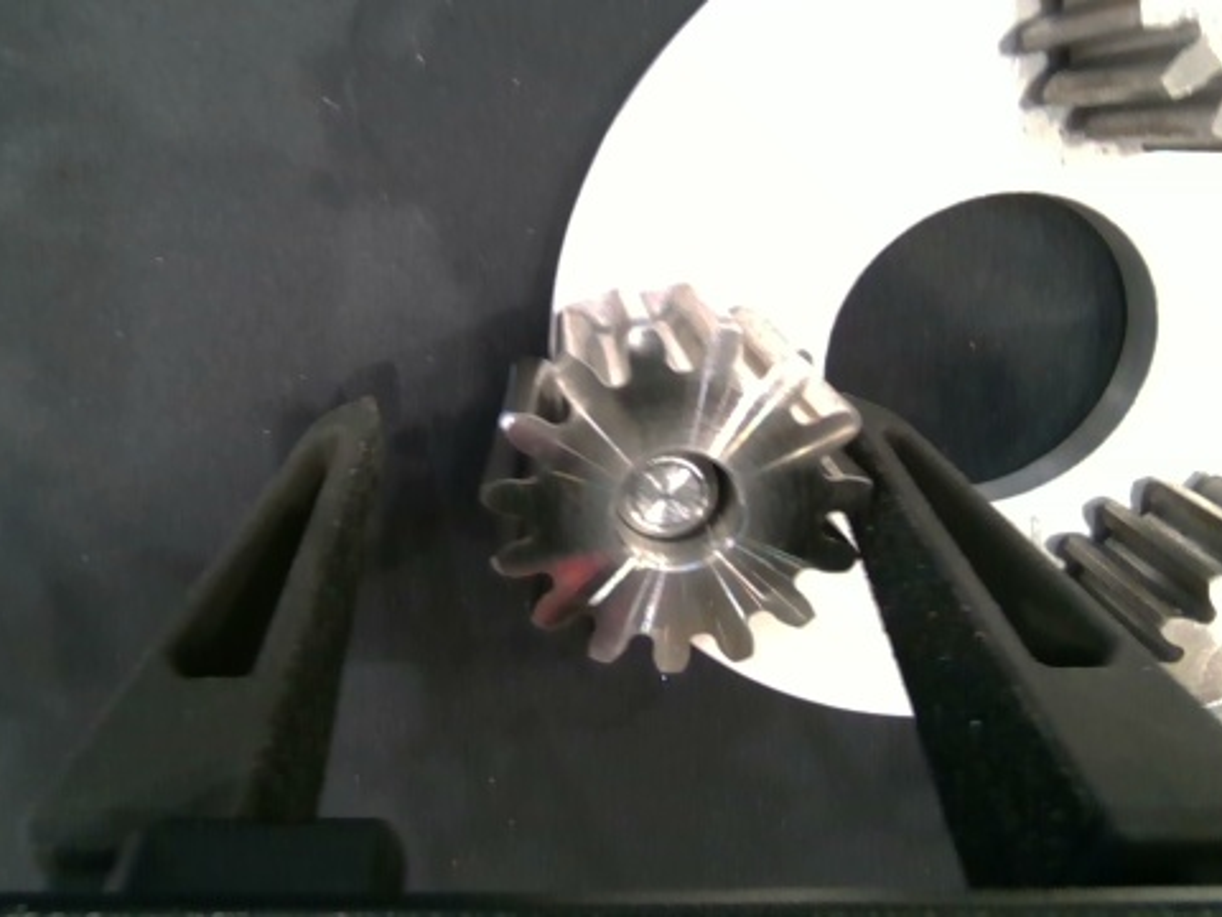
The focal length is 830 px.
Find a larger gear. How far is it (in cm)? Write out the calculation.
Position in the image: (665, 497)
Opposite edges: (643, 633), (717, 315)
Apparent size = √((717 − 643)² + (633 − 315)²) = 326 px
Actual size ≈ 4.2 cm
Distance = focal length × actual size ÷ apparent size = 830 × 4.2 ÷ 326 = 10.7 cm
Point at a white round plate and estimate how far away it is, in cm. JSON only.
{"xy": [721, 154], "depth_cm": 12.2}
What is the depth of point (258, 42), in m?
0.123
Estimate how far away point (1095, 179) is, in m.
0.120
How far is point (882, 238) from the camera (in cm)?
12.6
